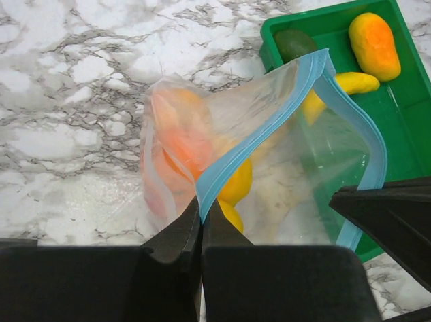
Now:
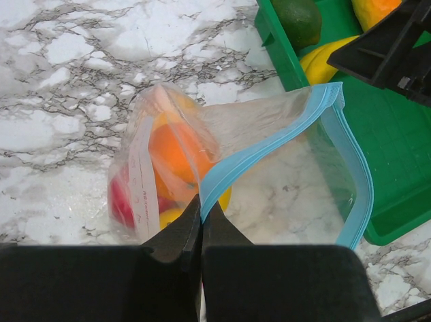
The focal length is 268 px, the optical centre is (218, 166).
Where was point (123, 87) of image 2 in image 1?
[138, 106]
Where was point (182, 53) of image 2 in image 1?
[191, 77]
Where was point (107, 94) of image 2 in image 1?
[123, 112]
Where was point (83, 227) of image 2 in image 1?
[95, 230]
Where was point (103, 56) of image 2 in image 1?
[122, 77]
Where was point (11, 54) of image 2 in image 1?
[42, 72]
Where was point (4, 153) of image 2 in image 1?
[31, 160]
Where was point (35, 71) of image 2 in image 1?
[62, 89]
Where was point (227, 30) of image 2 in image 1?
[233, 59]
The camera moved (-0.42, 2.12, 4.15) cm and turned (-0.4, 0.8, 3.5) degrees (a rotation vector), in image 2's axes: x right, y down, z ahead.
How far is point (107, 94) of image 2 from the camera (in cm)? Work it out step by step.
Same point in image 1: (123, 112)
Lens distortion: small
Corrected for the turn = (123, 112) rotated by (0.4, -0.8, -3.5) degrees = (115, 116)
Disparity in y = 116 - 94 = 22 px
Pixels from centre = 116 - 166 = -50 px
Depth = (focal length · move down - pixels from centre · move ahead) / disparity = (268 · 2.12 - (-50) · 4.15) / 22 = (568.16 - (-207.5)) / 22 = 775.66 / 22 = 35.3 cm
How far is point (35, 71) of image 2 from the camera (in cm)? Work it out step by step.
Same point in image 1: (62, 89)
Lens distortion: small
Corrected for the turn = (62, 89) rotated by (0.4, -0.8, -3.5) degrees = (52, 96)
Disparity in y = 96 - 71 = 25 px
Pixels from centre = 96 - 166 = -70 px
Depth = (focal length · move down - pixels from centre · move ahead) / disparity = (268 · 2.12 - (-70) · 4.15) / 25 = (568.16 - (-290.5)) / 25 = 858.66 / 25 = 34.3 cm
